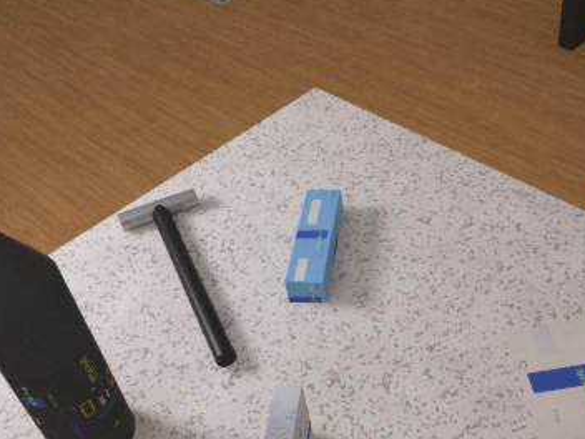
[request] Quick one: depth of the hammer at <183, 266>?
[reply] Maybe 1003 mm.
[request] Please determine how far apart the hammer at <183, 266> and the box at <314, 246> are.
[reply] Approximately 169 mm.
[request] Guess how far pixel <552, 205> is from the lens.
[reply] Pixel <552, 205> sits about 1028 mm away.
[request] Camera-to-box at <314, 246> range?
[reply] The depth is 978 mm.
